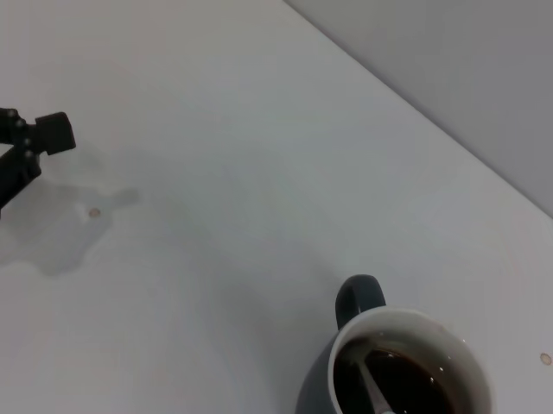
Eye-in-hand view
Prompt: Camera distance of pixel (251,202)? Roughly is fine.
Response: Its depth is about 0.41 m.

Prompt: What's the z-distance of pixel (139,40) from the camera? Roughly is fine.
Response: It's about 0.53 m away.

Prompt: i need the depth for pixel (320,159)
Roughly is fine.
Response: Depth: 0.45 m.

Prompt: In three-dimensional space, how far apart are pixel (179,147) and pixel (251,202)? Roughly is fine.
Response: Approximately 0.08 m.

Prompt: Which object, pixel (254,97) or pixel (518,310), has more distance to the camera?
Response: Pixel (254,97) is the farther one.

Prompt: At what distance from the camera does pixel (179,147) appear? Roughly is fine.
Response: Close to 0.44 m.

